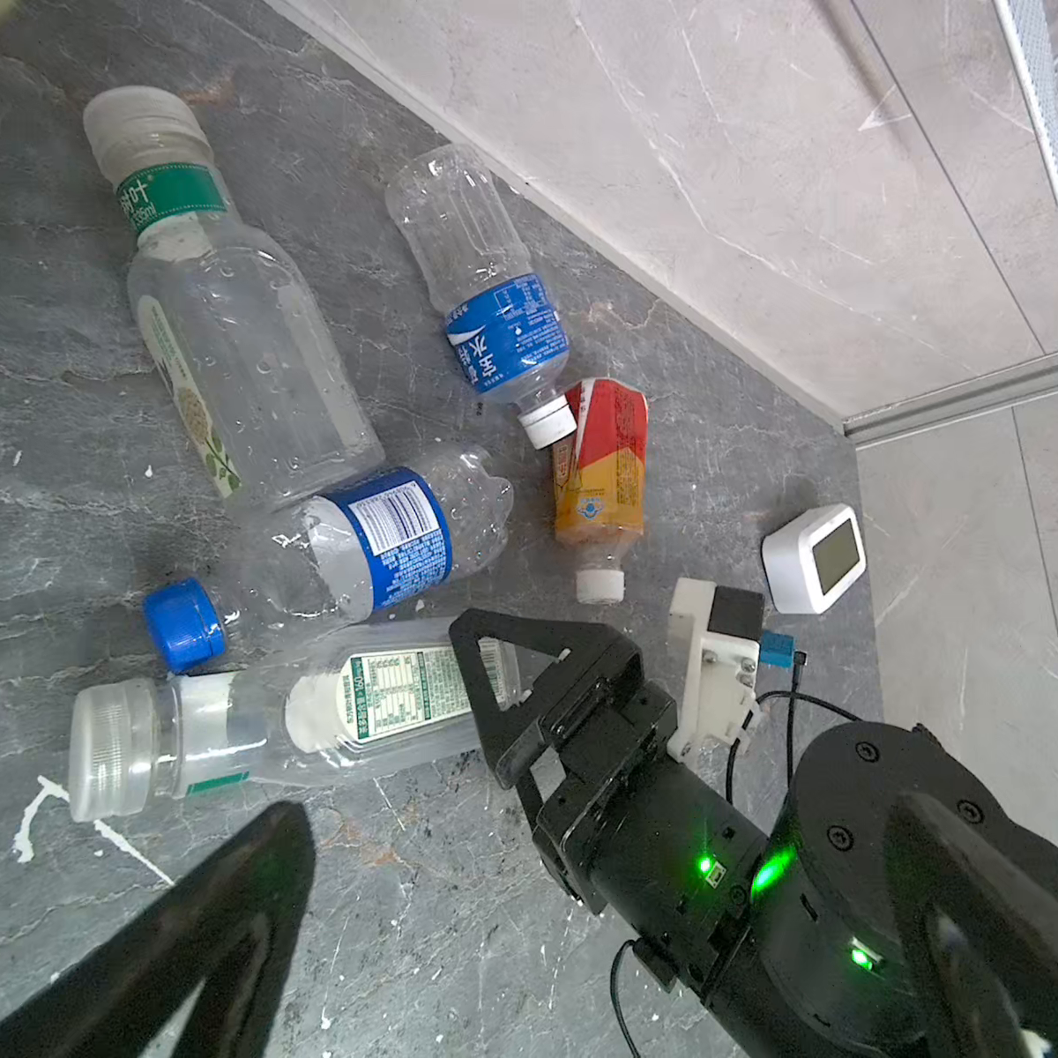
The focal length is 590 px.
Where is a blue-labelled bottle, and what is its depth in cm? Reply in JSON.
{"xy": [405, 531], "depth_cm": 26.2}
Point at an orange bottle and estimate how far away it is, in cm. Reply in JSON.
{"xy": [599, 457], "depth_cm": 37.1}
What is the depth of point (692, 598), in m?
0.292
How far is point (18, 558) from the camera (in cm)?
21.6
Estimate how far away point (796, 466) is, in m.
0.680
